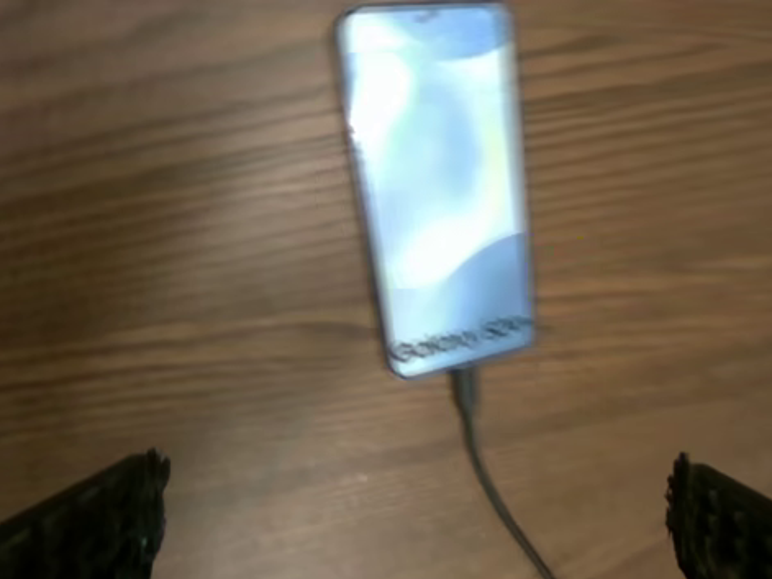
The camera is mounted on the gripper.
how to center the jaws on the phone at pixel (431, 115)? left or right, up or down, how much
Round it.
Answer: Right by 1 cm, up by 4 cm.
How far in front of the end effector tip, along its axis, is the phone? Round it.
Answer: 16 cm.
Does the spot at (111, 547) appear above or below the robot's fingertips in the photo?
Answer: Below.
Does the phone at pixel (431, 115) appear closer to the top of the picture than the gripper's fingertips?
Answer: Yes.
